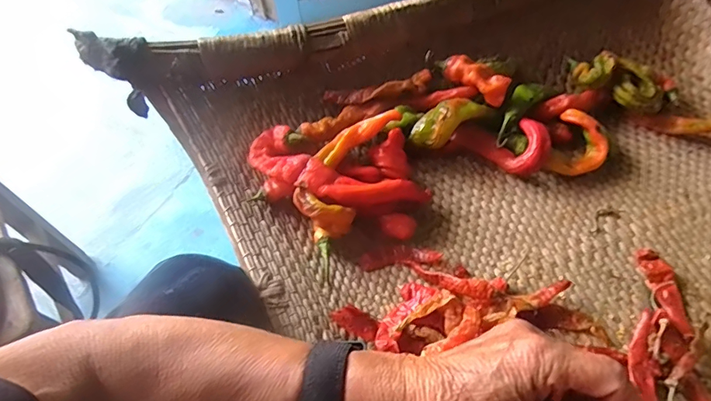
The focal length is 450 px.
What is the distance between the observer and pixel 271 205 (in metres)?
0.430

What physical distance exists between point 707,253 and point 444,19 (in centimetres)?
34.7

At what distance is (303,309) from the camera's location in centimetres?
37.7

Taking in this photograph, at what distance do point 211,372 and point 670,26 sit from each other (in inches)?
24.70

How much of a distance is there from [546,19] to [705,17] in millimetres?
179

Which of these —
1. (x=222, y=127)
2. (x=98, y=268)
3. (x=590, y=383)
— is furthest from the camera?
(x=98, y=268)

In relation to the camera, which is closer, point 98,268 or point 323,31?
point 323,31

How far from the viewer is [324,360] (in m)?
0.253

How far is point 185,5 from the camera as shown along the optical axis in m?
1.255

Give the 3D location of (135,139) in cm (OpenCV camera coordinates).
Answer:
(-52.7, -14.6, 107.3)

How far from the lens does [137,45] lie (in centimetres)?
42.2

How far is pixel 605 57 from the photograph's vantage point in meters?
0.485

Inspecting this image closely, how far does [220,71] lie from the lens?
0.451m

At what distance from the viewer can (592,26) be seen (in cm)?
53.0

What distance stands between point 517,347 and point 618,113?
0.395m

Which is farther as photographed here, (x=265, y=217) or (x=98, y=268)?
(x=98, y=268)

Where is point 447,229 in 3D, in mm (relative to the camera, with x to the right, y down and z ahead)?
(90, 29, 440)

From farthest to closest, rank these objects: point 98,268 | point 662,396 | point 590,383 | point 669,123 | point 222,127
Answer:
point 98,268
point 669,123
point 222,127
point 662,396
point 590,383

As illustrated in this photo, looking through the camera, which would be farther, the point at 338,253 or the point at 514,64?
the point at 514,64

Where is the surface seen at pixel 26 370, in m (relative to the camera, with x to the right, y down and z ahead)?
(-0.173, 0.089, 0.236)

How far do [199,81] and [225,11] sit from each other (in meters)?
0.915

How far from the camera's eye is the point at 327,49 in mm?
465

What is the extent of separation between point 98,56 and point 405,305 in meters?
0.356
